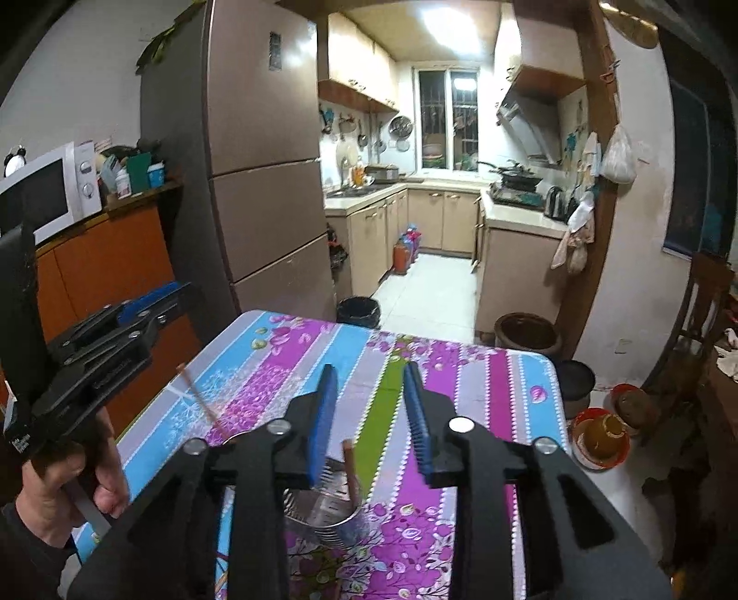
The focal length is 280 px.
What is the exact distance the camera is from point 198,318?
1.058 meters

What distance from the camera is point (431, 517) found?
0.281m

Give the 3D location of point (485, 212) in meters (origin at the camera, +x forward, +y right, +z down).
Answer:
(1.508, 0.680, -0.550)

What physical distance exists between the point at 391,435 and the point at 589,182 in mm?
1314

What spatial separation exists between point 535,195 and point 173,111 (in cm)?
208.8

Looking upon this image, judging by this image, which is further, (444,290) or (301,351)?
(444,290)

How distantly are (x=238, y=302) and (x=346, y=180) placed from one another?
6.905ft

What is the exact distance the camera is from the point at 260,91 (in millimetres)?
689

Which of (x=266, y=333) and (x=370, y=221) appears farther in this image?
(x=370, y=221)

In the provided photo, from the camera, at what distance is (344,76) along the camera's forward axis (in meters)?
1.484

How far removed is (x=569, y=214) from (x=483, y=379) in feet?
4.664

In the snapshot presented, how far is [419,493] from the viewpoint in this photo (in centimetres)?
31.5

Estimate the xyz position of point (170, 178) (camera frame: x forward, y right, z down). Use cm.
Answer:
(75.3, -71.7, -45.5)

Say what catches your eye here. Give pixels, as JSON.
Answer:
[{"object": "perforated steel holder", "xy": [322, 512]}]

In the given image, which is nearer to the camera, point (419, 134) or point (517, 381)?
point (517, 381)

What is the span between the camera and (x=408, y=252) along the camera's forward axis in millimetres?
2664

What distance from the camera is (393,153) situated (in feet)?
9.893

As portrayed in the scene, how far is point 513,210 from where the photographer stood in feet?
5.152
